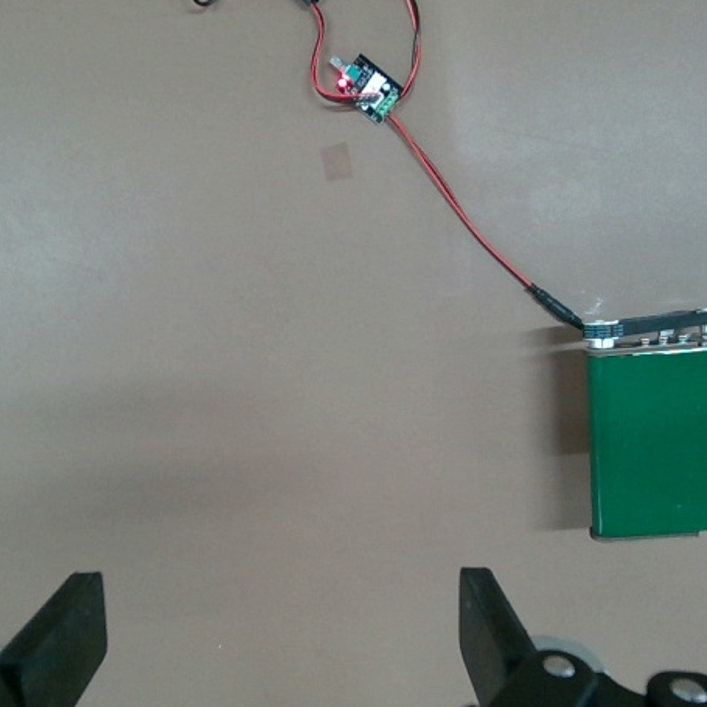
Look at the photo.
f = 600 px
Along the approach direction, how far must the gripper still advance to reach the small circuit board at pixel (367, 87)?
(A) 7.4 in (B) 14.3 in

B

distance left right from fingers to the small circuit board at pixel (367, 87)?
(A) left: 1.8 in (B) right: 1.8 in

B

